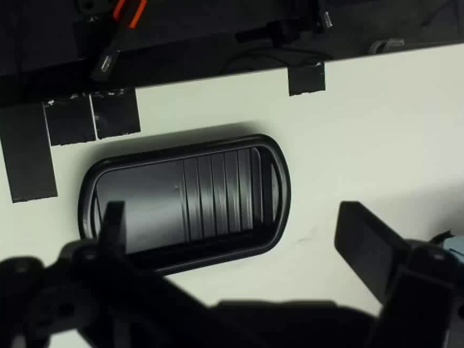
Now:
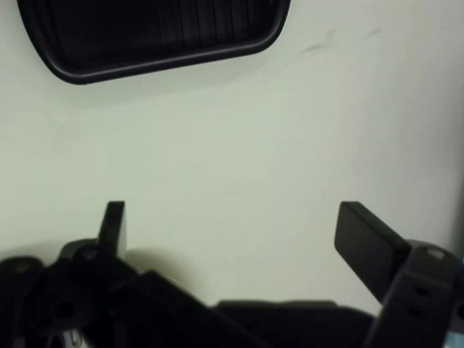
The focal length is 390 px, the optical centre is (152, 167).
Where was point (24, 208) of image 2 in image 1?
out of view
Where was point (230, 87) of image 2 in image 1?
[238, 272]
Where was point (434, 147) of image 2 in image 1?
hidden
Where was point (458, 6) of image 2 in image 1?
[405, 207]
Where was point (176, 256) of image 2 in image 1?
out of view
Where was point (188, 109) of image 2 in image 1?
[205, 290]
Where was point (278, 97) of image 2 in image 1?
[275, 277]
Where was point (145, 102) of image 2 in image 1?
hidden
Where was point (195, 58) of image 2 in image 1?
[216, 260]
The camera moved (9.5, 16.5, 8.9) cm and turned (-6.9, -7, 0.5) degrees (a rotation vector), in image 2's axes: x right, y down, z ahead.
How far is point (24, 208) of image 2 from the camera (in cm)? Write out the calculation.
Same point in image 1: out of view, so can't triangulate
Depth by eye ≈ 45.1 cm
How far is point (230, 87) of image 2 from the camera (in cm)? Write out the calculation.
Same point in image 1: (238, 272)
Lens distortion: small
Corrected for the turn = (238, 272) rotated by (6.9, 7, -0.5) degrees = (288, 225)
Parallax in y = 225 - 87 = 138 px
Pixels from centre = 225 - 167 = 58 px
Depth = (focal length × move down - pixels from centre × move ahead) / parallax = (390 × 16.5 - 58 × 8.9) / 138 = (6435 - 516.2) / 138 = 5918.8 / 138 = 42.9 cm
